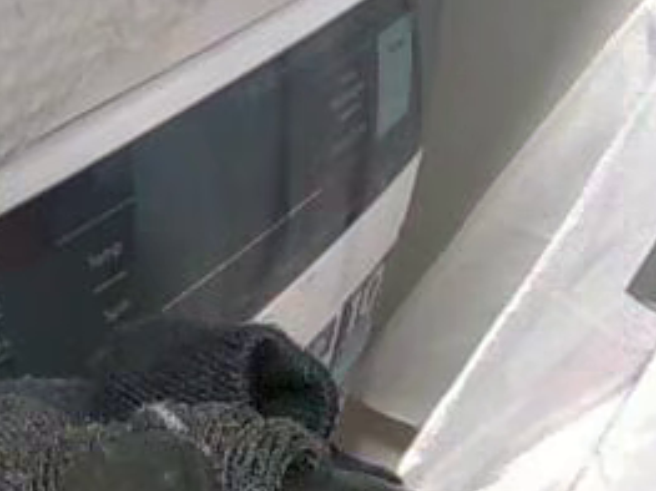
Q1. From this vantage point, how far off is the control panel near (98, 285)?
[1] 52.2 cm [2] 26.1 cm
A1. 2

Q2. The sock near (18, 482) is how far from the camera?
[1] 1.1 cm [2] 4.7 cm [3] 9.6 cm [4] 2.3 cm
A2. 3

Q3. how far is pixel (295, 83) from the control panel near (98, 285) in real life
[1] 18.2 cm [2] 8.9 cm [3] 37.4 cm
A3. 2

Q4. For this image, determine the depth of pixel (569, 198).
[1] 23.6 cm [2] 47.6 cm [3] 95.9 cm
A4. 2

Q5. How far back from pixel (33, 190) is pixel (589, 472) along the optical axis?
[1] 28.2 cm [2] 43.7 cm
A5. 1

Q6. Where along the depth axis is pixel (295, 83), counting from the camera?
[1] 57.0 cm [2] 30.7 cm [3] 16.5 cm
A6. 2

